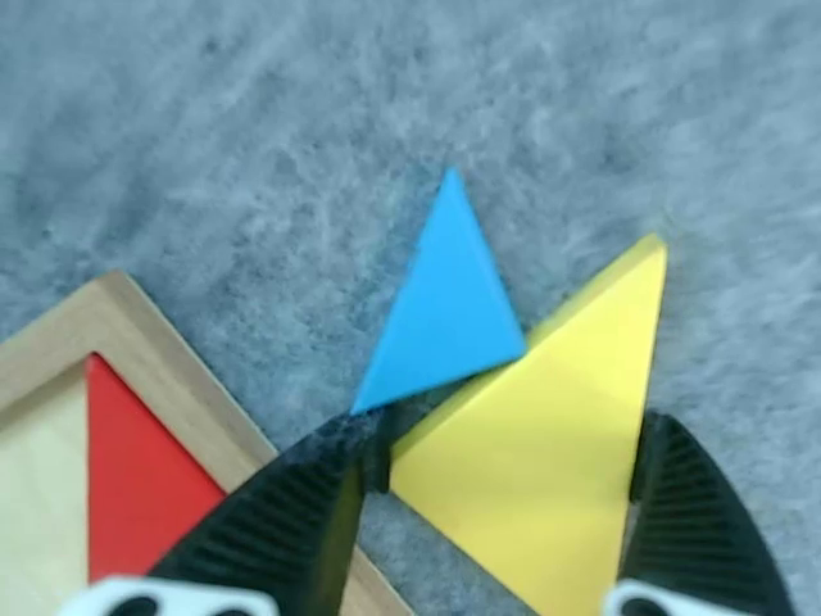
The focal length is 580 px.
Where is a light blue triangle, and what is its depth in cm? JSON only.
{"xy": [443, 302], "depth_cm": 9.7}
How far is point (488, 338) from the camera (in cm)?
9.9
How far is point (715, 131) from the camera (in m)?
0.094
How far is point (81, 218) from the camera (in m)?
0.104
